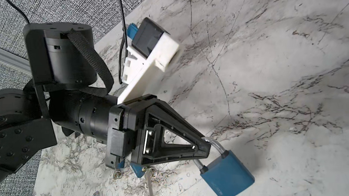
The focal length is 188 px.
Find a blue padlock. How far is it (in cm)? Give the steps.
Location: (228, 177)
Endpoints: (205, 180), (234, 155)
Span in the image = √((234 - 205)² + (180 - 155)²) = 38 px
Actual span ≈ 4.2 cm
Depth = focal length · actual span / span in the image = 188 · 4.2 / 38 = 20.8 cm
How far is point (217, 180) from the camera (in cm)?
20.5
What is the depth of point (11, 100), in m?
0.207
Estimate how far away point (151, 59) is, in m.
0.189
